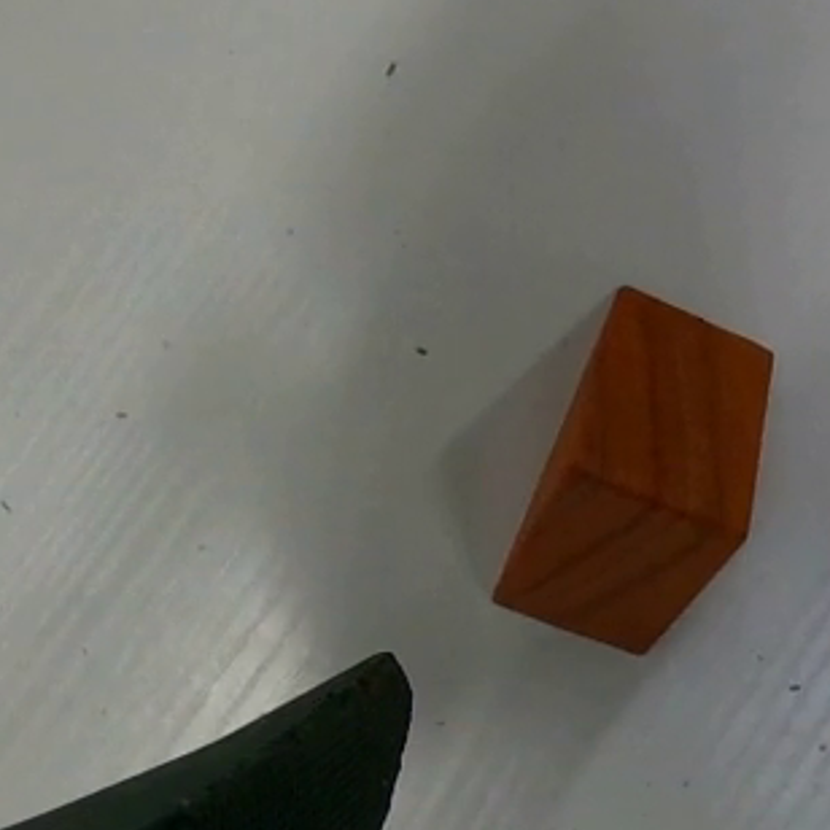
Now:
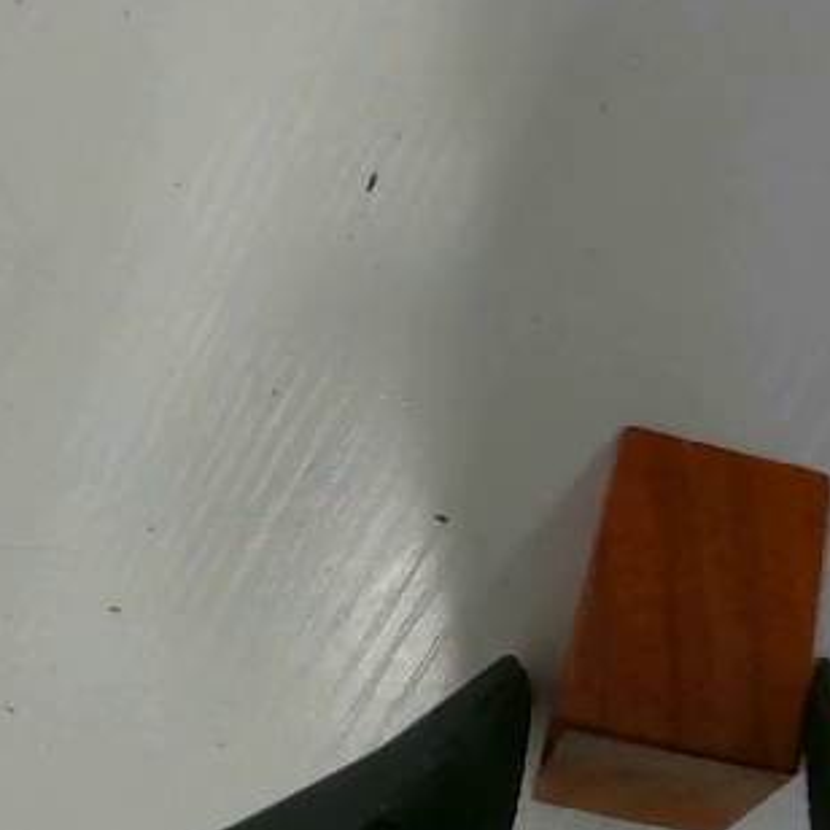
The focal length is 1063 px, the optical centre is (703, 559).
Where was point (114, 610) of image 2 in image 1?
[121, 421]
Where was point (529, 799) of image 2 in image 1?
[473, 615]
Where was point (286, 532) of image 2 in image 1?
[286, 359]
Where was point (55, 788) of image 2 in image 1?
[38, 592]
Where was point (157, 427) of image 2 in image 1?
[184, 259]
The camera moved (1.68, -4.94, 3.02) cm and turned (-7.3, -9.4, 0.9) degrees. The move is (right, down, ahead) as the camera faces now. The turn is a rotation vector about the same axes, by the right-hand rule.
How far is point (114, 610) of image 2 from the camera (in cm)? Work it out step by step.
Match in image 1: (121, 421)
Lens distortion: small
Corrected for the turn = (121, 421) rotated by (7.3, 9.4, -0.9) degrees = (317, 303)
Shift in y = 303 - 610 = -307 px
Pixels from centre = 303 - 559 = -256 px
Depth = (focal length * move down - pixels from centre * move ahead) / shift = (1063 * (-4.94) - (-256) * 3.02) / (-307) = (-5251.22 - (-773.12)) / (-307) = -4478.1 / (-307) = 14.6 cm
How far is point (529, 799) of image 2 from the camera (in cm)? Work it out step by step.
Match in image 1: (473, 615)
Lens distortion: small
Corrected for the turn = (473, 615) rotated by (7.3, 9.4, -0.9) degrees = (651, 482)
Shift in y = 482 - 799 = -317 px
Pixels from centre = 482 - 559 = -77 px
Depth = (focal length * move down - pixels from centre * move ahead) / shift = (1063 * (-4.94) - (-77) * 3.02) / (-317) = (-5251.22 - (-232.54)) / (-317) = -5018.68 / (-317) = 15.8 cm
